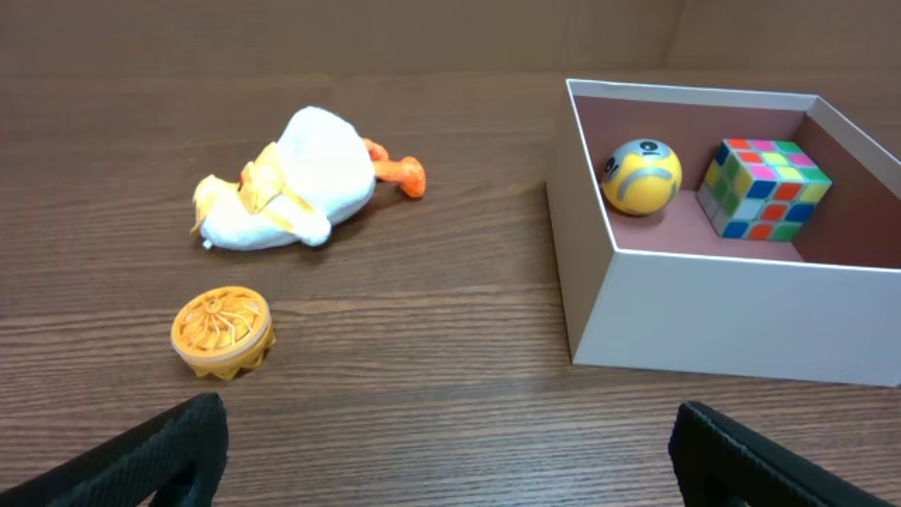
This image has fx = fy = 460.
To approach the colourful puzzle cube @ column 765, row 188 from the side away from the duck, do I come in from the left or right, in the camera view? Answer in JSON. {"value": "right"}
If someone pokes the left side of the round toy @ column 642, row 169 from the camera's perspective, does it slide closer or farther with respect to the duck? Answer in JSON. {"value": "farther"}
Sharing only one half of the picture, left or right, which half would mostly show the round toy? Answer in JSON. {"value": "right"}
